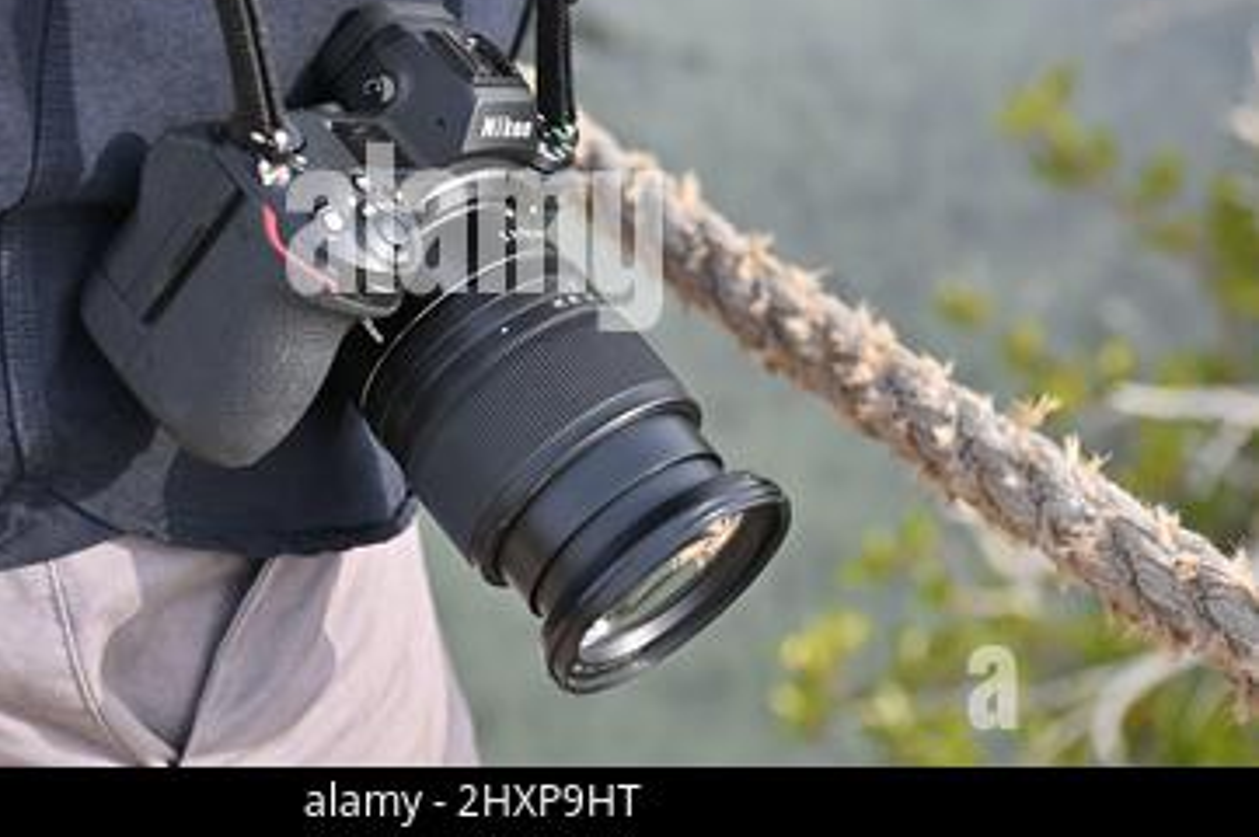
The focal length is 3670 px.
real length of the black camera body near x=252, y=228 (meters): 0.131
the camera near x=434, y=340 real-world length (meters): 0.192
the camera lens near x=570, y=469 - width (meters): 0.074
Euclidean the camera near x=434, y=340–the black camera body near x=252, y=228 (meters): 0.067
